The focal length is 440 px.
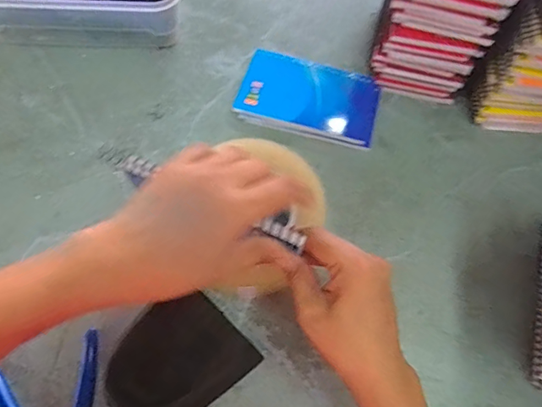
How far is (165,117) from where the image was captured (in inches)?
18.19

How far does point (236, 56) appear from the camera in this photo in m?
0.496

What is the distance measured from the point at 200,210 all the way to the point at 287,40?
0.334m

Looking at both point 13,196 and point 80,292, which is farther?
point 13,196

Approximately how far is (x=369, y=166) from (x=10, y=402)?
0.373m

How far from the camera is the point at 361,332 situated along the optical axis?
0.264 m

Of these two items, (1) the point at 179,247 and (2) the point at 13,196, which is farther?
(2) the point at 13,196

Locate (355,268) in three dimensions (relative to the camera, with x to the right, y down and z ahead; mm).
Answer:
(52, 40, 268)

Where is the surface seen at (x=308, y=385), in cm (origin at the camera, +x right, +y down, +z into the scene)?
(3.2, 15.0, 36.6)

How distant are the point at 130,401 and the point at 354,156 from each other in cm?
29.5

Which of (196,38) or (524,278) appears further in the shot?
(196,38)

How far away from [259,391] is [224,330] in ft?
0.205

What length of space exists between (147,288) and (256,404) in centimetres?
17.7

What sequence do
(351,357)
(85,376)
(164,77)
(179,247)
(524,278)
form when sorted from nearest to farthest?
(179,247) < (351,357) < (85,376) < (524,278) < (164,77)

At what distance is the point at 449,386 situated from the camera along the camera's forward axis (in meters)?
0.362

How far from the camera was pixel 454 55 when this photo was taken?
1.373 feet

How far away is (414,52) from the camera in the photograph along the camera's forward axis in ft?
1.396

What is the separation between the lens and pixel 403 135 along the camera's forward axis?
45.6 centimetres

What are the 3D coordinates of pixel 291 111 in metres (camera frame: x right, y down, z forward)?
(0.021, -0.094, 0.446)

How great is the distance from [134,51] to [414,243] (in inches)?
14.57

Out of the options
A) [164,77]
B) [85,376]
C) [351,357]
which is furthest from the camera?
[164,77]

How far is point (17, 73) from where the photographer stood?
0.480 m

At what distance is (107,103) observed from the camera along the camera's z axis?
18.38 inches
